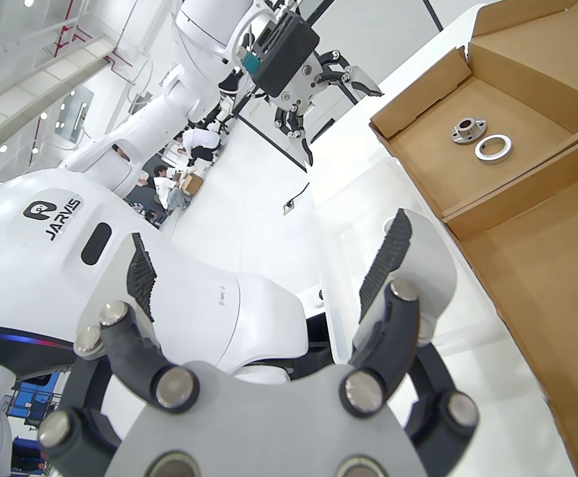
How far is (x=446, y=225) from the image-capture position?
359 mm

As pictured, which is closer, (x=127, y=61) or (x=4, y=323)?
(x=4, y=323)

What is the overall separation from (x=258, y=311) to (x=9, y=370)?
0.354m

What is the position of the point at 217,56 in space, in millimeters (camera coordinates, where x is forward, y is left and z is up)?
(323, 104, 255)

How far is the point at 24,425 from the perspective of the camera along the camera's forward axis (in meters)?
3.023

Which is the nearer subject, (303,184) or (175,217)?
(303,184)

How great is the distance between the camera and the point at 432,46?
60.7 centimetres

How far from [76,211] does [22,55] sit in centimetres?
620.8

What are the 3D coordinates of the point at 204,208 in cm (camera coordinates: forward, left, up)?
(387.5, 139.8, 46.1)

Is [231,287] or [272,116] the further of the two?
[272,116]

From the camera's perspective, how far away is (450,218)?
351 millimetres

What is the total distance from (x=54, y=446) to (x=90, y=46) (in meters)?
6.975

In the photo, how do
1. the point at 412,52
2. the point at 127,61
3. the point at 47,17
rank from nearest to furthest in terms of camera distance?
1. the point at 412,52
2. the point at 47,17
3. the point at 127,61

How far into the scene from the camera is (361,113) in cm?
71.2

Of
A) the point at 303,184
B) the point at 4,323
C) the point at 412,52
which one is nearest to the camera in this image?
the point at 4,323

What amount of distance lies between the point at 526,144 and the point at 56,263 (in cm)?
67.0

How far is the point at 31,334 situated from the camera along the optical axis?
0.260 metres

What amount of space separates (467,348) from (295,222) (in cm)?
172.6

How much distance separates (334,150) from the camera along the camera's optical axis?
0.763 m

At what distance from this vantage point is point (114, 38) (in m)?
4.449

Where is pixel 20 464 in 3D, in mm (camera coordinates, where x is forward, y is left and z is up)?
(2700, 3353, -2873)

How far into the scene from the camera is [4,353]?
255 millimetres

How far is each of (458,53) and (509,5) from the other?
11.6cm
